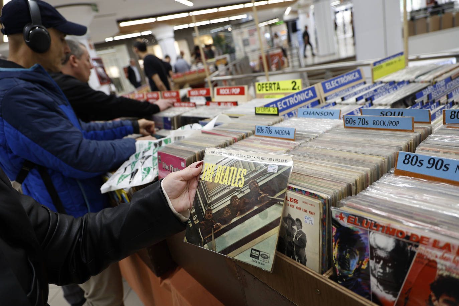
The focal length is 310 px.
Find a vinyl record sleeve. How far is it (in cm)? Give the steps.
Pixel: (239, 204)
Endpoints: (230, 257), (250, 152)
Size in the image = √((250 - 230)² + (257 - 152)²) = 107 px
True size ≈ 19.5 cm
Depth = focal length × true size / size in the image = 310 × 19.5 / 107 = 56.5 cm
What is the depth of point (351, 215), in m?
0.468
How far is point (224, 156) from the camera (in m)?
0.617
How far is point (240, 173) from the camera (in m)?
0.584
